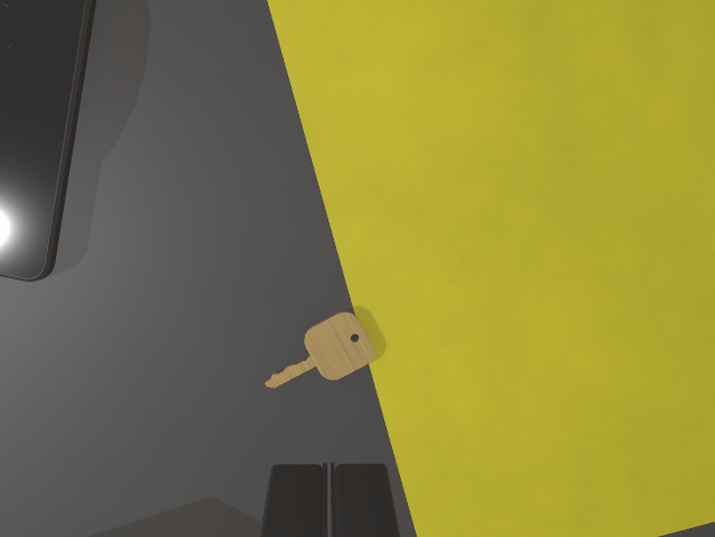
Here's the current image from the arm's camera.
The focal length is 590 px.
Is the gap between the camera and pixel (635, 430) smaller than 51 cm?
Yes
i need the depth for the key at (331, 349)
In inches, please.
10.9
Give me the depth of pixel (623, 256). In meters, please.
0.283
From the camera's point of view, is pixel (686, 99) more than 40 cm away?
No
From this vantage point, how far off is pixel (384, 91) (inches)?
10.5
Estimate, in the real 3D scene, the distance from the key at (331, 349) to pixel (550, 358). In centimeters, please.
10.4
